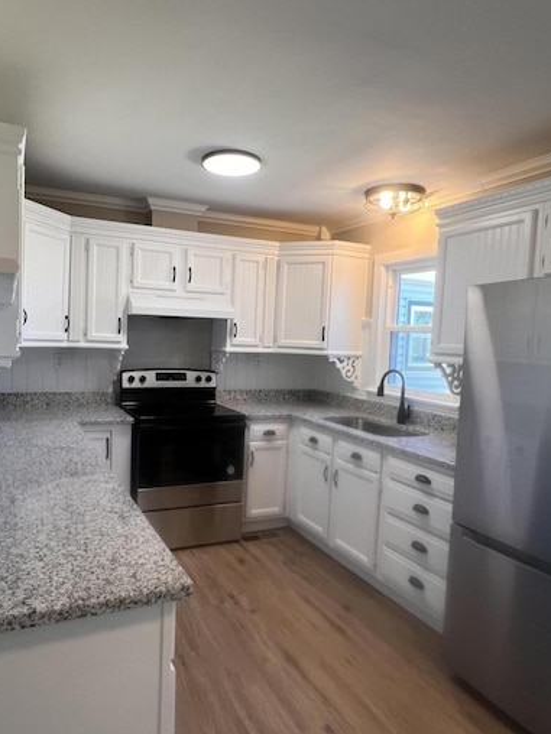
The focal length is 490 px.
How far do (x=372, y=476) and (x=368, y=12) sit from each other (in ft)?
7.37

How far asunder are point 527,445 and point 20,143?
84.7 inches

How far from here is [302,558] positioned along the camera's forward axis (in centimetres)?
328

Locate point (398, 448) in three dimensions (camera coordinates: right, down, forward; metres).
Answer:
(0.65, 0.45, 2.75)

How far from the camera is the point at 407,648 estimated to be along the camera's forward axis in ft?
7.90

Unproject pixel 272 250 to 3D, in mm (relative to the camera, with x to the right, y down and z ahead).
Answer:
(-47, -871, 3758)

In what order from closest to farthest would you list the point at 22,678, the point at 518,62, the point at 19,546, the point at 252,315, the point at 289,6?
the point at 22,678 → the point at 19,546 → the point at 289,6 → the point at 518,62 → the point at 252,315

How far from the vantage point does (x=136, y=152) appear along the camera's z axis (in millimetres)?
2536

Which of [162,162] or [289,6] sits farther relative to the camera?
[162,162]

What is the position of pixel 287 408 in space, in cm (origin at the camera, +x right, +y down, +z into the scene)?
(7, 33, 385)

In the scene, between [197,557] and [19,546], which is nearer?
[19,546]

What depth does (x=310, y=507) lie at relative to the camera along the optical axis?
137 inches

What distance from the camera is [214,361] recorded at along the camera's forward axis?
12.7 ft

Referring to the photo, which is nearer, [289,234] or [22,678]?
[22,678]

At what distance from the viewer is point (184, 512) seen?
10.6 ft

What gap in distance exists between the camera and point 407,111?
2113mm

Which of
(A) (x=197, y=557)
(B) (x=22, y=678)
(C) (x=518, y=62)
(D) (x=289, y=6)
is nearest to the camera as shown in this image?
(B) (x=22, y=678)

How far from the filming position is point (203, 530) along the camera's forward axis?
332cm

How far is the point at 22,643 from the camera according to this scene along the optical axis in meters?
0.90

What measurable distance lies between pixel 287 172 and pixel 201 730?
270 cm

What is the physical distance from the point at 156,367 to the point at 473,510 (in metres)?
2.37

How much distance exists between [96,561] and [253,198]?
281cm

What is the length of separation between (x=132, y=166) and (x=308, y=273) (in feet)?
5.04
